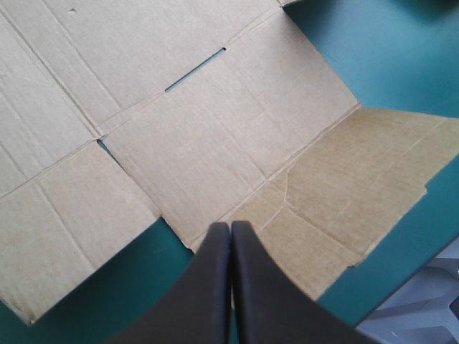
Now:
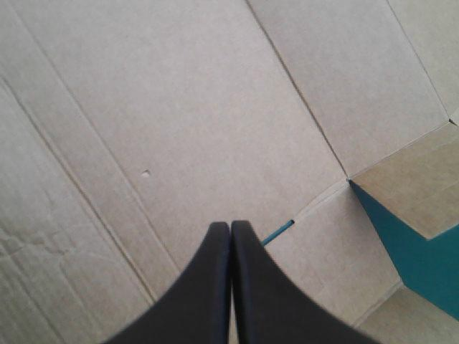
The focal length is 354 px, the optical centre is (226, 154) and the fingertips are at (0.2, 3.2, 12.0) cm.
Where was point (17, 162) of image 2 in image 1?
out of view
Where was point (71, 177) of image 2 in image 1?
[6, 17]
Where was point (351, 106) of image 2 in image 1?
out of view
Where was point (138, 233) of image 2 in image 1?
[69, 63]
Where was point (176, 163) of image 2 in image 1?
[99, 1]
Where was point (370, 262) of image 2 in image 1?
[317, 84]
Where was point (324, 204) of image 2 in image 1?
[256, 30]
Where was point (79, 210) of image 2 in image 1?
[15, 44]
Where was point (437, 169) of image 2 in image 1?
out of view
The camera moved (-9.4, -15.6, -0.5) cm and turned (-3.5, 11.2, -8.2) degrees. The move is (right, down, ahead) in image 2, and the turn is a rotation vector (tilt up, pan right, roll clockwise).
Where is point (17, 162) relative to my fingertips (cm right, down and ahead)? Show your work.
Match in image 1: out of view, so can't triangulate
Depth by eye ≈ 21.8 cm
Right of the camera ≈ -12.7 cm
Down from the camera ≈ 0.5 cm
Offset = (right, down, depth) − fingertips = (-12.7, 0.5, 21.8) − (0.2, 3.2, 12.0) = (-12.9, -2.7, 9.8) cm
Between the fingers? no
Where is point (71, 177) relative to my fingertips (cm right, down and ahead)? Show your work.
Match in image 1: (6, 17)
Lens distortion: small
With the camera's turn undone = (6, 17) rotated by (3.5, -11.2, 8.2) degrees = (-85, -74)
Parallax in y = -74 − 177 = -251 px
Pixels from centre = -74 − 154 = -228 px
Depth = (focal length × move down − pixels from centre × move ahead) ÷ parallax = (354 × (-15.6) − (-228) × (-0.5)) ÷ (-251) = (-5522.4 − 114) ÷ (-251) = -5636.4 ÷ (-251) = 22.5 cm
Right of the camera = (x − centre x) × depth ÷ focal length = (71 − 226) × 22.5 ÷ 354 = -9.9 cm
Down from the camera = (y − centre y) × depth ÷ focal length = (177 − 154) × 22.5 ÷ 354 = 1.5 cm
Offset = (right, down, depth) − fingertips = (-9.9, 1.5, 22.5) − (0.2, 3.2, 12.0) = (-10.1, -1.7, 10.5) cm
Between the fingers? no
